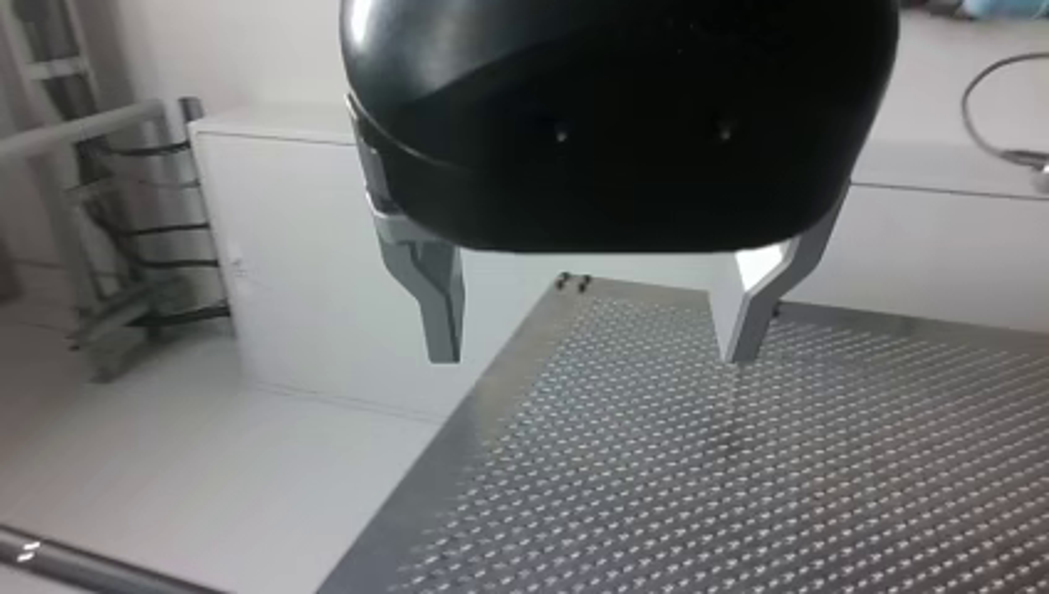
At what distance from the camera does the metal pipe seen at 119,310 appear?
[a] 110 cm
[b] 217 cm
b
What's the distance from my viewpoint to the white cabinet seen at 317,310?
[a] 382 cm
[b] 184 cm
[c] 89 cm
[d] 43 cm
b
